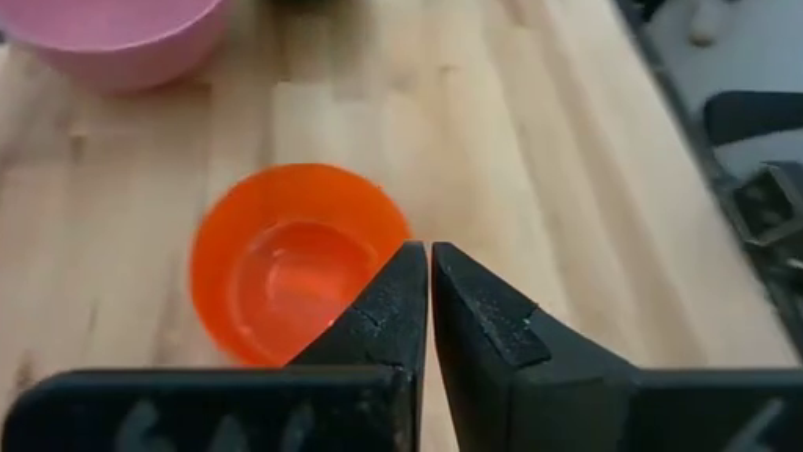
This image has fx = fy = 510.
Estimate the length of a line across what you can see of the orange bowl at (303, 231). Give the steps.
Physical size ≈ 11.4 cm
Opposite edges: (207, 329), (359, 177)
Apparent size = √((359 - 207)² + (329 - 177)²) = 215 px
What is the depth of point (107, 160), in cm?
33.0
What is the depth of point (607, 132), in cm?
39.4
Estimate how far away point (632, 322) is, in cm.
31.3
